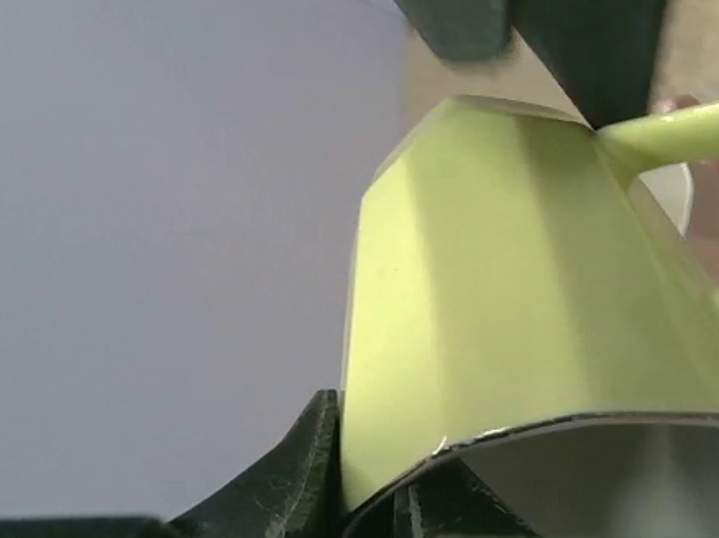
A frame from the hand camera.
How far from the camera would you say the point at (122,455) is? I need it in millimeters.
601 millimeters
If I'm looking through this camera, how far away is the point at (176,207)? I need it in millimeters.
704 millimeters
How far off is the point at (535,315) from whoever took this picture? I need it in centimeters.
9.1 centimeters
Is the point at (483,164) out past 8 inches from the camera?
No
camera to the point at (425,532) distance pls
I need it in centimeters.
3.3 centimeters
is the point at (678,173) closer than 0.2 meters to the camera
No
